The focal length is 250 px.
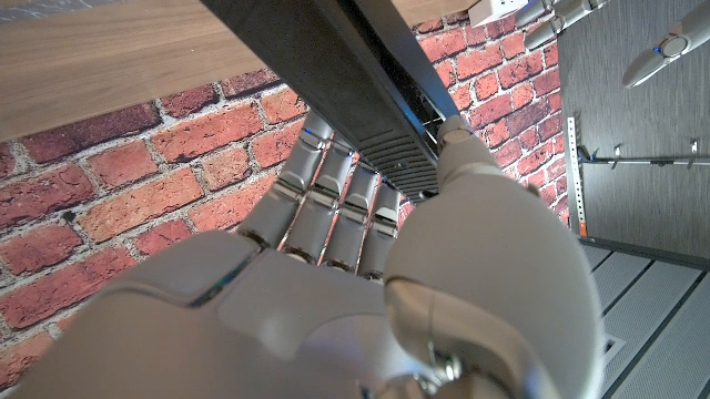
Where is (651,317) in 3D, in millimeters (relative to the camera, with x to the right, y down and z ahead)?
(1466, 508, 1238)

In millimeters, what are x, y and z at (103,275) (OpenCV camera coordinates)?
(-451, 110, 435)

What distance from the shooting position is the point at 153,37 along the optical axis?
281 mm

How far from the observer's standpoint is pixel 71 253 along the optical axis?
16.37 inches

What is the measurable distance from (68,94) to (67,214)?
0.663ft

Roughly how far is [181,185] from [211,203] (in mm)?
57

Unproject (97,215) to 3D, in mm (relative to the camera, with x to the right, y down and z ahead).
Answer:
(-450, 12, 423)

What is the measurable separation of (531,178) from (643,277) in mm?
1273

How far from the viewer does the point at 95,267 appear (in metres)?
0.43

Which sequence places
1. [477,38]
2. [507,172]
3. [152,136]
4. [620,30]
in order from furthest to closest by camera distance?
[620,30] > [507,172] > [477,38] > [152,136]

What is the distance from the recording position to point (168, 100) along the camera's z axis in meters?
0.44

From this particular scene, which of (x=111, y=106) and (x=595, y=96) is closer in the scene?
(x=111, y=106)

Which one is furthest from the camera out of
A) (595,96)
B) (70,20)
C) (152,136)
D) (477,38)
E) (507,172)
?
(595,96)

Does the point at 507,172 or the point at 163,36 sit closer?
the point at 163,36

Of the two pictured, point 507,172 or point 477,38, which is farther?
point 507,172

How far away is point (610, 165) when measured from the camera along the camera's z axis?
155.6 cm

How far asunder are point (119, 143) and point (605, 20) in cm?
221.5

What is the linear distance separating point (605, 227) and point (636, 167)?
39.0 centimetres

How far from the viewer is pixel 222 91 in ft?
1.55

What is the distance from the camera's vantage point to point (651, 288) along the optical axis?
1.34 metres

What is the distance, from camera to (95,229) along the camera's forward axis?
42.4cm

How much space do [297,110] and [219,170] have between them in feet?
0.64

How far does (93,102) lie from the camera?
36.3cm
